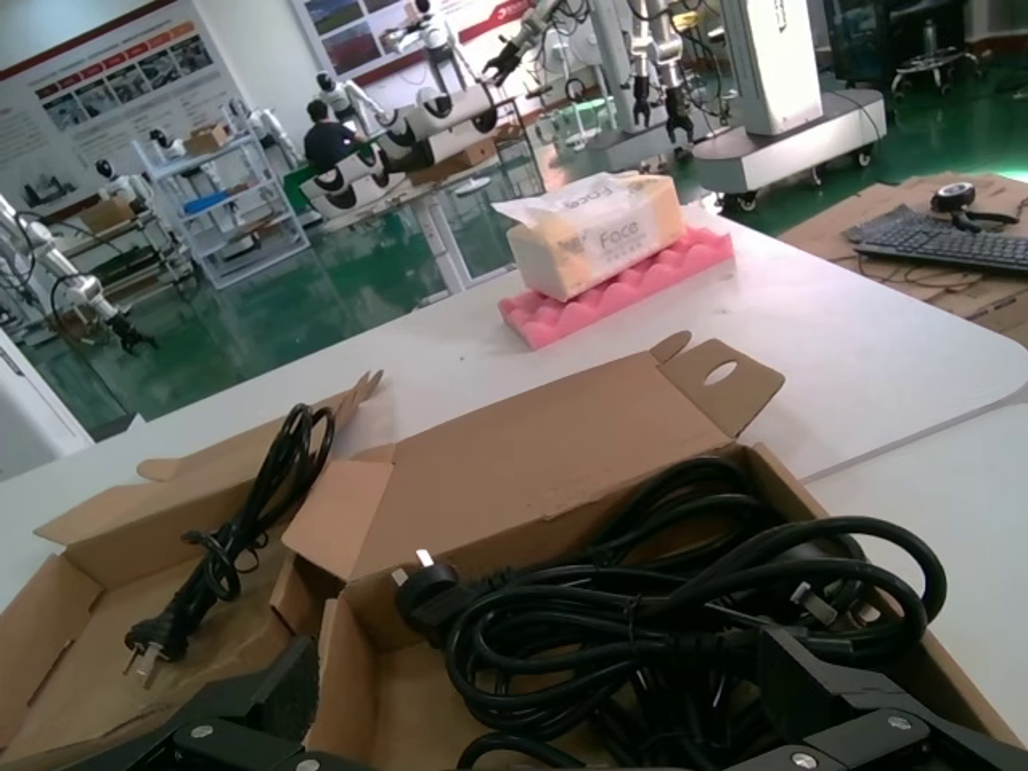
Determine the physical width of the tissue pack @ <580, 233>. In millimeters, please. 174
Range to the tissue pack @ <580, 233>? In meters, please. 0.598
